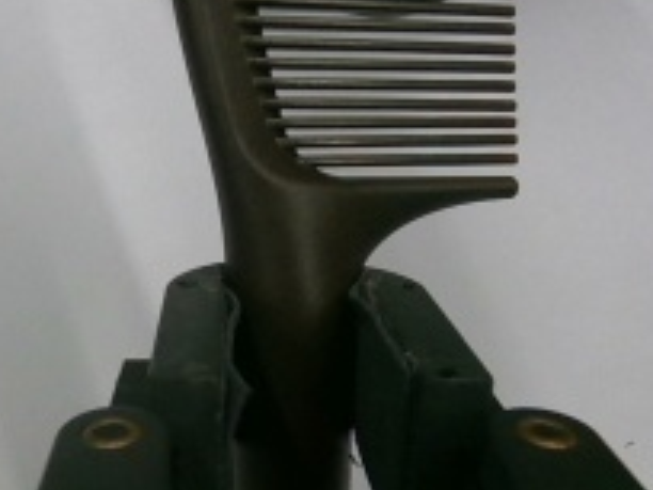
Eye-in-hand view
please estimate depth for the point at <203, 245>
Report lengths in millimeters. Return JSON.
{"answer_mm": 202}
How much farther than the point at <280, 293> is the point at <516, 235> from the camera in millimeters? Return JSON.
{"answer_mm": 143}
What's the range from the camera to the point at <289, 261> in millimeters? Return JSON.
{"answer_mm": 89}
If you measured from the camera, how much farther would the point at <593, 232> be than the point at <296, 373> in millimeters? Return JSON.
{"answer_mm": 150}
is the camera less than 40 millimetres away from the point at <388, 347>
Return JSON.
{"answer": false}
